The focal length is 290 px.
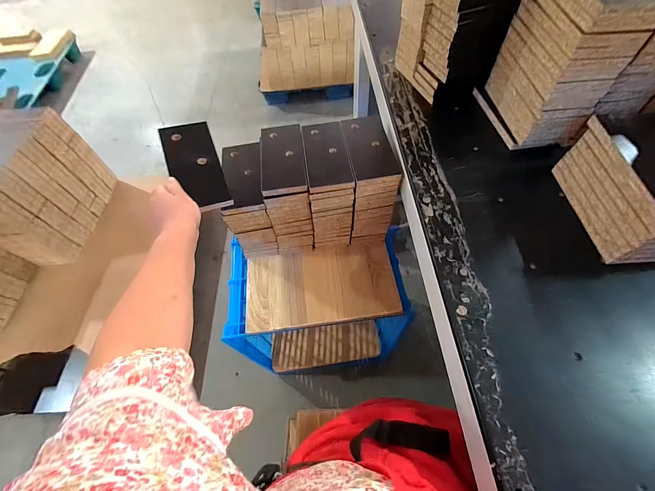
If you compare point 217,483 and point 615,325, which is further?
point 615,325

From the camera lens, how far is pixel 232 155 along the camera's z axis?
678 mm

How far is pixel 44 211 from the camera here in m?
1.381

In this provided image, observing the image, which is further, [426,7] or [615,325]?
[426,7]

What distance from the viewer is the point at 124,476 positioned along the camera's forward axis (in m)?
0.141

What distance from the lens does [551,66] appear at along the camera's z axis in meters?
0.445

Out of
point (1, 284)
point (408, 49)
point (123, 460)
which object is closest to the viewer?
point (123, 460)

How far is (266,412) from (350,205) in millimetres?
1107

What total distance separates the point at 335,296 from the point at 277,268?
169 mm

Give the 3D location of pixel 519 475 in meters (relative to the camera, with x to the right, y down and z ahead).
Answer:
(0.207, 0.248, 0.312)

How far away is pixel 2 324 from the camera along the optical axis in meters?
1.310

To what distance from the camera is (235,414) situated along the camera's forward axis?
24.8cm

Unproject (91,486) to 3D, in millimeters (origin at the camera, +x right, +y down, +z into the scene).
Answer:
(-105, 108, 129)

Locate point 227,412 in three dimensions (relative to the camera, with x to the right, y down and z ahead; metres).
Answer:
(-0.086, 0.144, 0.250)

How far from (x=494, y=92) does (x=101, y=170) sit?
2.039 m

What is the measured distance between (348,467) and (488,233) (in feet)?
1.316

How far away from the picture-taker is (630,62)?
0.418 metres

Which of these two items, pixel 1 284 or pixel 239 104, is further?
pixel 239 104

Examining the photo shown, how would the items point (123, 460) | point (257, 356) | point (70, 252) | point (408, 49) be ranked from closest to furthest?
point (123, 460)
point (408, 49)
point (257, 356)
point (70, 252)

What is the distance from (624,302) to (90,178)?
222.6 centimetres

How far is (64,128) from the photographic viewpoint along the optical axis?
1.516m

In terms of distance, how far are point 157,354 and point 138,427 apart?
0.080 m

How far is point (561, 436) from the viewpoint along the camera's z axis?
1.138ft
